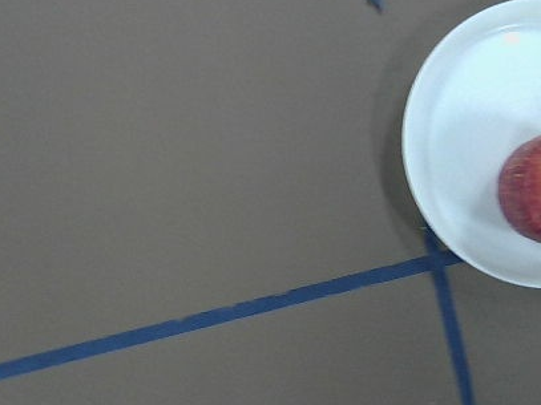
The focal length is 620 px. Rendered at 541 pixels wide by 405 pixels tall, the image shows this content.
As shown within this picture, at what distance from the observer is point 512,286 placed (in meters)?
0.403

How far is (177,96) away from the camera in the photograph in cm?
39.6

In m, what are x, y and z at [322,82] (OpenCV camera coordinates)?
(0.034, -0.079, 0.402)

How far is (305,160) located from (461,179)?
0.332ft

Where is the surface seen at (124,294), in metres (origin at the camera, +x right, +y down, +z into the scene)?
(-0.092, 0.057, 0.391)

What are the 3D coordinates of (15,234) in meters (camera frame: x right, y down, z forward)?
(-0.161, 0.020, 0.389)

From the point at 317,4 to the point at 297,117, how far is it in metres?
0.077

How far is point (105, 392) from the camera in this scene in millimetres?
390

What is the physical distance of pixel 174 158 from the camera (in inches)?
15.56

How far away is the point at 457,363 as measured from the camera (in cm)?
40.1

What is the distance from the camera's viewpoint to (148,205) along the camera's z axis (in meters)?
0.394

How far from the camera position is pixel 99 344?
0.390 m

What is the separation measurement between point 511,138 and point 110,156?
0.847 feet

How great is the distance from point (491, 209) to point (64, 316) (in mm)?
278

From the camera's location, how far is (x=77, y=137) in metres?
0.392

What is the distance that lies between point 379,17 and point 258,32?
8.1 centimetres

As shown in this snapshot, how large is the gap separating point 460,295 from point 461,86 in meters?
0.135

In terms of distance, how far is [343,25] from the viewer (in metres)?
0.404
